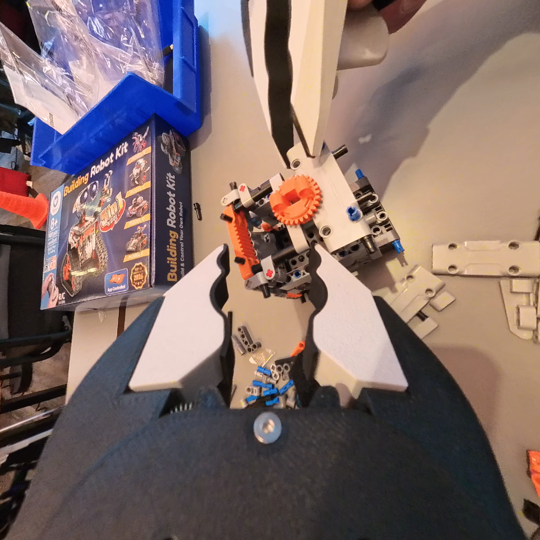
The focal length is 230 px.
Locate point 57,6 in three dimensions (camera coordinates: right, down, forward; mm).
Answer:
(-262, -325, 280)

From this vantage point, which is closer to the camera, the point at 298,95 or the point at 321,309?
the point at 321,309

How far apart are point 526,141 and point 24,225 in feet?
13.940

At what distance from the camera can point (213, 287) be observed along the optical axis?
0.317 ft

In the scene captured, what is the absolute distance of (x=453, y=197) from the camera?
0.176 meters

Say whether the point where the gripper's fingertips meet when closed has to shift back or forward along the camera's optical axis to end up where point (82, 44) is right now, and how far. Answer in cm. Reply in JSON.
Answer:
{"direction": "forward", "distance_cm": 14.6}

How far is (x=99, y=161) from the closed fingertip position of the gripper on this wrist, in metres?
0.358

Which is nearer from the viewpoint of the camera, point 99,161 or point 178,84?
point 178,84

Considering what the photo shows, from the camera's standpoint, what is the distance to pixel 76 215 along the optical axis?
14.35 inches

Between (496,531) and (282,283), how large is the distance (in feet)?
0.397

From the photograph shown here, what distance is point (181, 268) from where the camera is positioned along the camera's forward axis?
0.936 ft

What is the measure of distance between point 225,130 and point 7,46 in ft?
0.874

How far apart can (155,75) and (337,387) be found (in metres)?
0.456

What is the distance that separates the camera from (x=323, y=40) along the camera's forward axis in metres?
0.098

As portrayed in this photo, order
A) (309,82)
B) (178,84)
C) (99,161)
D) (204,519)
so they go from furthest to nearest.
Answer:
(99,161)
(178,84)
(309,82)
(204,519)

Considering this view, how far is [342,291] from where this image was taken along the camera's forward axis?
9.4 centimetres

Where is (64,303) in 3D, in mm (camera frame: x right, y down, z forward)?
(-320, 52, 353)

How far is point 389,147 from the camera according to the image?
0.203 metres

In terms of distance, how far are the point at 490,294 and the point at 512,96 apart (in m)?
0.146

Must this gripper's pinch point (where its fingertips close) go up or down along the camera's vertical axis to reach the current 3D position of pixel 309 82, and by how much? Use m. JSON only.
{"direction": "up", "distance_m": 0.073}

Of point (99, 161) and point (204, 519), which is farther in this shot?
point (99, 161)

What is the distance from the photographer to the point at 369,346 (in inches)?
2.80

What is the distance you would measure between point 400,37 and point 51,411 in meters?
2.625

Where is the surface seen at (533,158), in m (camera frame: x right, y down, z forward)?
(0.182, -0.077, 0.156)

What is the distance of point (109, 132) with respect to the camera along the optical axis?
12.31 inches

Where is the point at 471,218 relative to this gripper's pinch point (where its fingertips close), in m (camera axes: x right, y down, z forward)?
(0.151, -0.023, 0.018)

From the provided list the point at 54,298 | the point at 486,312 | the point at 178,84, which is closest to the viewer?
the point at 486,312
